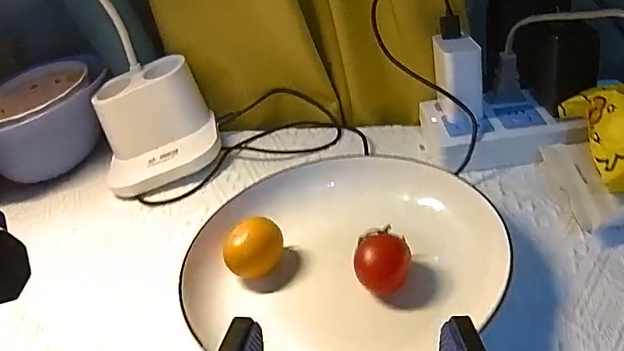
**Which one would leave less free room on a small plate if set down on it, the white plate at (x=333, y=338) or the red tomato at (x=381, y=259)?
[A] the red tomato [B] the white plate**
B

**Would the white plate at (x=333, y=338) fit inside a box that only just holds the red tomato at (x=381, y=259)?
[A] yes [B] no**
B

